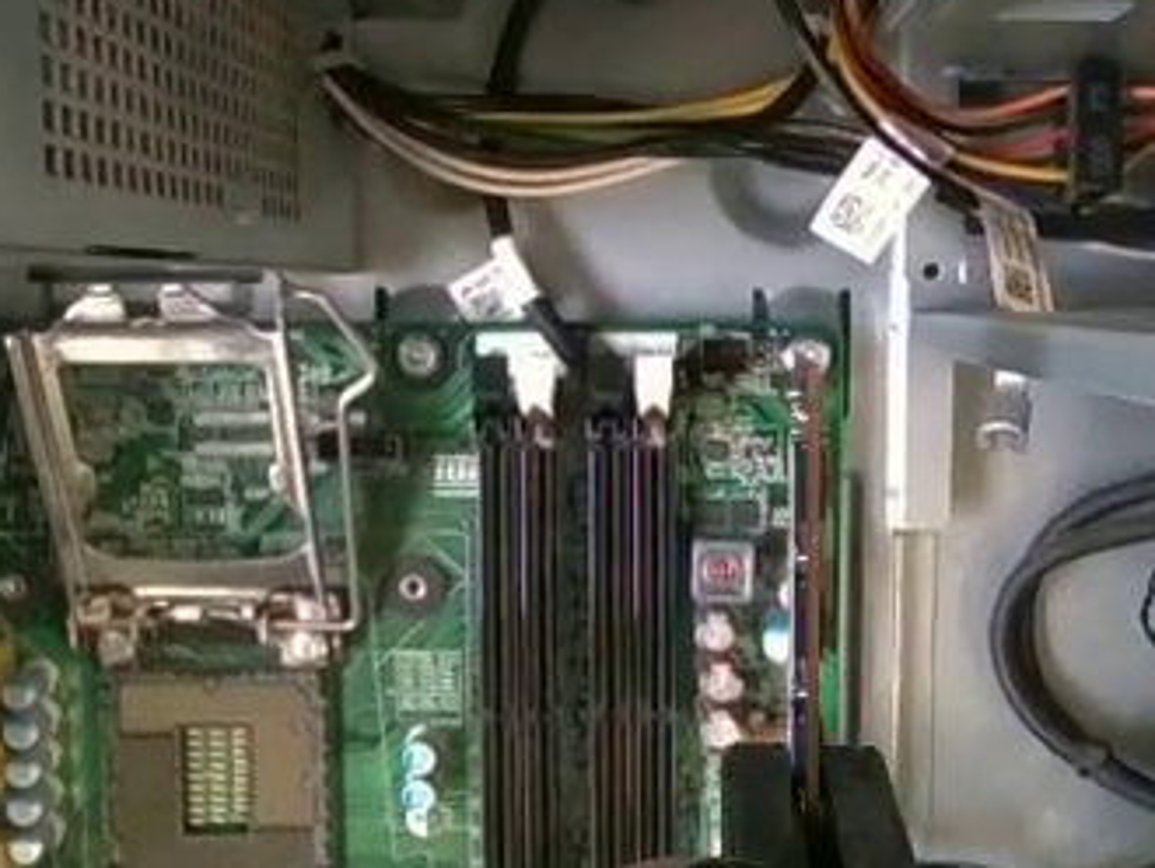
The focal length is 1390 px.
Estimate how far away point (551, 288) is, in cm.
26.6
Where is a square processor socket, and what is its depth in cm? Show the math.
Pixel: (222, 796)
Edge pixels: (113, 780), (327, 780)
Span in the image = 327 − 113 = 214 px
Real span ≈ 4.0 cm
Distance from the camera = focal length × real span / span in the image = 1390 × 4.0 / 214 = 26.0 cm
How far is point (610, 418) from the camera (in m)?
0.252
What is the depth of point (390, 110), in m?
0.242
